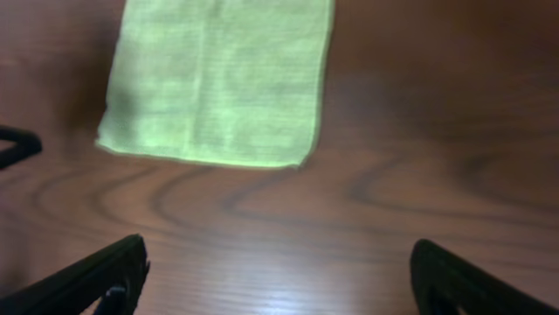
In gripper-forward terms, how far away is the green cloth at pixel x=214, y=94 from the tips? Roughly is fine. Approximately 10 inches
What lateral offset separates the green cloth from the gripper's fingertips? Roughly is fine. Left by 3 inches
